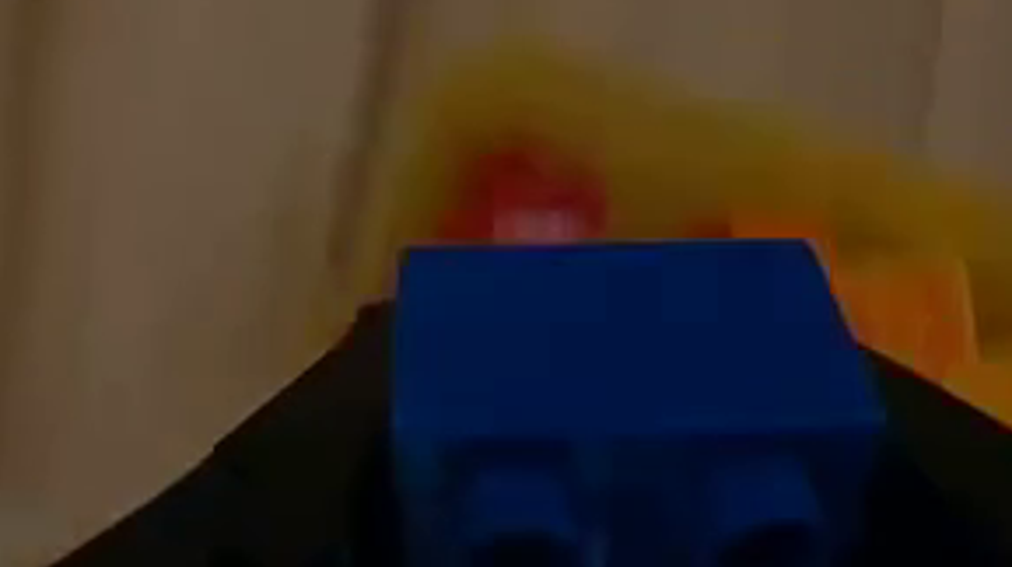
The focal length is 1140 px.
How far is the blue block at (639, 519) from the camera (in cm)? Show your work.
Actual size: about 3.1 cm
Edges: (406, 524), (857, 515)
Size in pixels = sqrt((857 - 406)^2 + (524 - 515)^2) = 451 px
Distance from the camera = focal length * actual size / size in pixels = 1140 * 3.1 / 451 = 7.8 cm
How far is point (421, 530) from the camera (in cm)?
7.6
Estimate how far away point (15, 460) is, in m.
0.249
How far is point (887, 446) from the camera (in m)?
0.078
